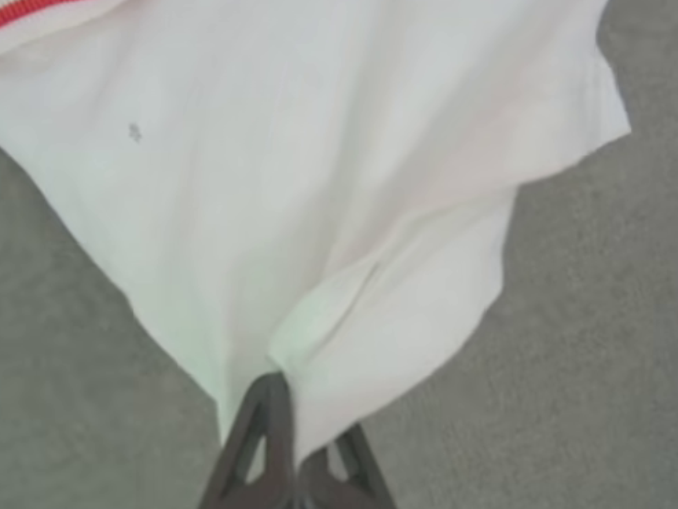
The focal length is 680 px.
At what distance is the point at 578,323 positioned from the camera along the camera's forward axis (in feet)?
0.626

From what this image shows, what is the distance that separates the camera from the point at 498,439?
187 millimetres

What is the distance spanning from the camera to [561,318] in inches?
7.46

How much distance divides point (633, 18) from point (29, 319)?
0.182 meters

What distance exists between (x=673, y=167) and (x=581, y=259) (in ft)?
0.128

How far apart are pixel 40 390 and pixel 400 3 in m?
0.124

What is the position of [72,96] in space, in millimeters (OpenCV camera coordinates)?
(-58, -34, 140)

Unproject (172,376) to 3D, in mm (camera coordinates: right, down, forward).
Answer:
(-43, 31, 165)

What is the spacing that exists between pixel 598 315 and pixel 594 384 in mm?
20

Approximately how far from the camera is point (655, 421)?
0.200 m

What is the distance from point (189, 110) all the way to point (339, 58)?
1.35 inches

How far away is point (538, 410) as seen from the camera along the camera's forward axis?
190mm

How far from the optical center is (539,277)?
0.614ft

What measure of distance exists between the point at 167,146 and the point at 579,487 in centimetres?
15.0

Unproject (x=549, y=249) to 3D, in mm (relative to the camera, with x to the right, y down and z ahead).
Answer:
(57, -1, 187)

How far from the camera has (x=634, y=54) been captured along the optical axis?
0.635 feet

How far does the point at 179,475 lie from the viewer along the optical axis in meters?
0.166

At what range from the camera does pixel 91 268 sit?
0.161 m
